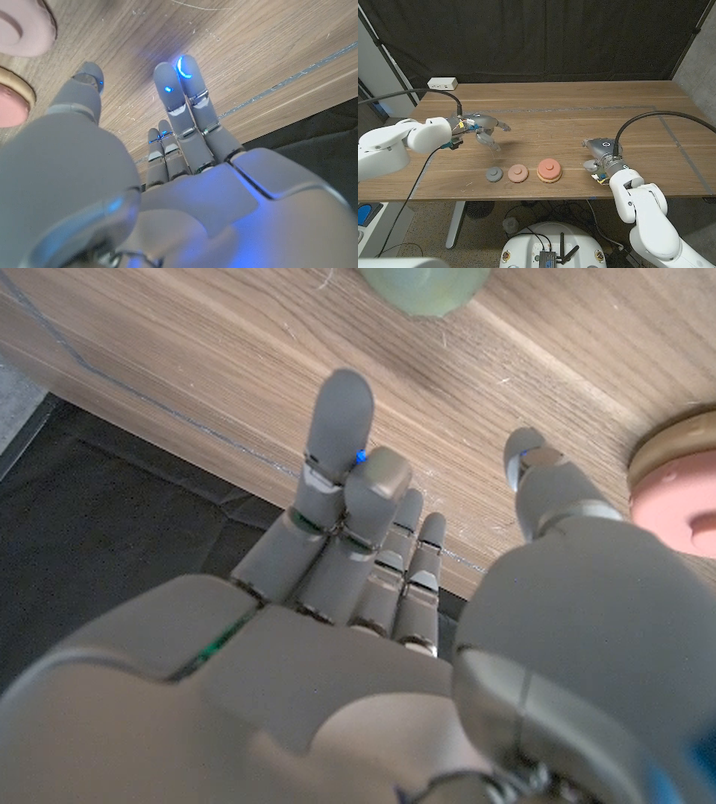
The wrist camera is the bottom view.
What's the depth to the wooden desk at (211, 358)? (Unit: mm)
311 millimeters or so.
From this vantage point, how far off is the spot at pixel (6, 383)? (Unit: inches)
It's about 25.9 inches away.
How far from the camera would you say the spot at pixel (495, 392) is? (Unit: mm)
The spot at pixel (495, 392) sits about 193 millimeters away.
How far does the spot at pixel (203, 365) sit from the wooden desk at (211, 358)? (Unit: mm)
Looks like 23 millimeters.
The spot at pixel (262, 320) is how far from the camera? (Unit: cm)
It's 23.7 centimeters away.
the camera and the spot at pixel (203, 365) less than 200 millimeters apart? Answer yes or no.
no
